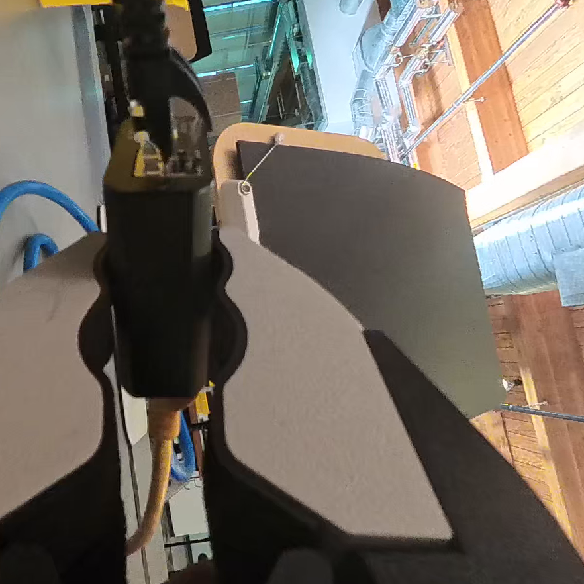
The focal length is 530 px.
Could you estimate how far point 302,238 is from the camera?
0.50 meters

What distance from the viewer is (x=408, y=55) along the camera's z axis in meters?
5.22

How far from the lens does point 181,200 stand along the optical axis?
0.10 metres

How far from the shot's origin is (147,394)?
118 mm

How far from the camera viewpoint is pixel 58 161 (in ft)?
1.09

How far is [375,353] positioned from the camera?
0.10m

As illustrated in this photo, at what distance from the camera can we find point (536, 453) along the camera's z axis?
5.26 meters
